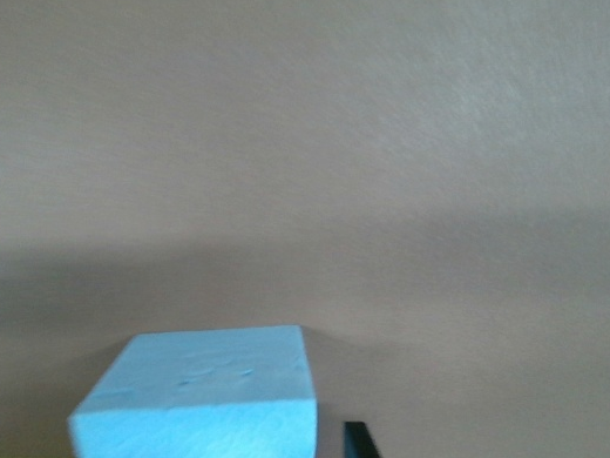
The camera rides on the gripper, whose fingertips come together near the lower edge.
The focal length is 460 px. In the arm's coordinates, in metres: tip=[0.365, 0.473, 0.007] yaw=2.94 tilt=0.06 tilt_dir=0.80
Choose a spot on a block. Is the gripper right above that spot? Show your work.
Block: pixel (195, 432)
Spot straight below the gripper: (237, 438)
Offset right in the picture ≈ -0.004 m
Offset up in the picture ≈ 0.032 m
Picture right, in the arm's axes = (cos(yaw), sin(yaw)) = (cos(2.94), sin(2.94)) = (-0.980, 0.200)
Picture up, in the arm's axes = (-sin(yaw), cos(yaw)) = (-0.200, -0.980)
Move = offset right × picture right + offset up × picture up = -0.004 × (-0.980, 0.200) + 0.032 × (-0.200, -0.980) = (-0.002, -0.032) m
Target = tip + move = (0.365, 0.473) + (-0.002, -0.032) = (0.363, 0.441) m
Distance to move = √((-0.002)² + (-0.032)²) = 0.032 m
Lined up (within 0.02 m)? 0.032 ≥ 0.02, so no
